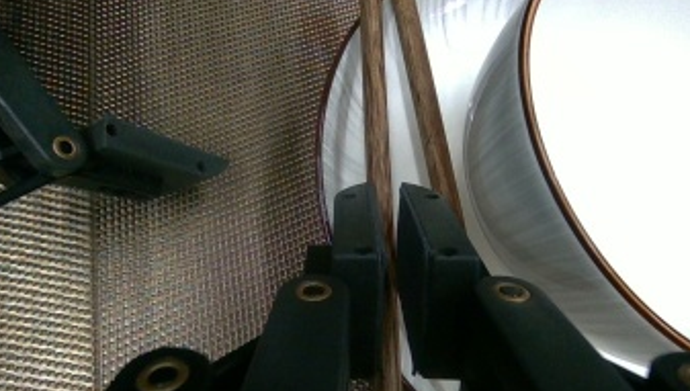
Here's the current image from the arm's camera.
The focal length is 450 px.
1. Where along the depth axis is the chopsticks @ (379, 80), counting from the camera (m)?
About 0.127 m.
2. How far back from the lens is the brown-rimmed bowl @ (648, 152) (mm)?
I'd say 129 mm.
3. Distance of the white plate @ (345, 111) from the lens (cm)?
12.6 cm, roughly.
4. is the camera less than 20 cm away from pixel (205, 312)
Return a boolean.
true
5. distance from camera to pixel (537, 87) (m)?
Roughly 0.113 m from the viewpoint.
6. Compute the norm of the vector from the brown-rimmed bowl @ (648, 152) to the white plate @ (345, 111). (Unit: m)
~0.088 m
